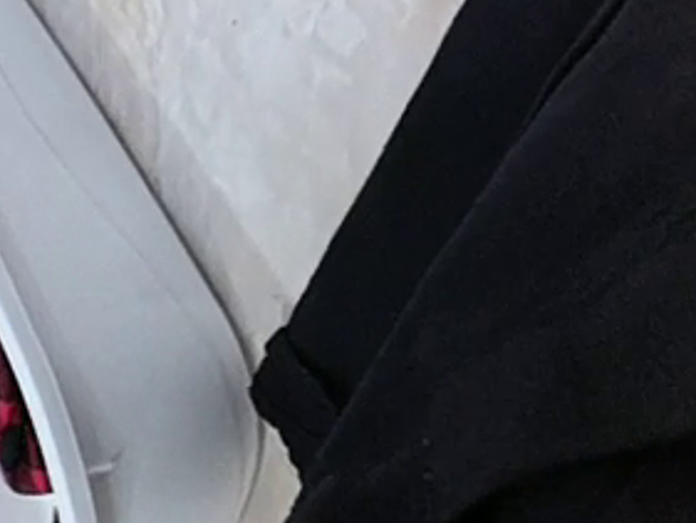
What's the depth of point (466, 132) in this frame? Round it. 18 cm from the camera.
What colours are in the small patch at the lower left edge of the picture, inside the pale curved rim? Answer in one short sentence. The patch is red and black.
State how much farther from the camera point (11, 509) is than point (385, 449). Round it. About 28 cm further away.
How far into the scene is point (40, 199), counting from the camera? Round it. It's roughly 25 cm from the lens.
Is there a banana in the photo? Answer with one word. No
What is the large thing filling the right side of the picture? It is a piece of dark fabric that looks like part of a garment.
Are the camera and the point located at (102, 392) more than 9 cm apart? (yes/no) yes
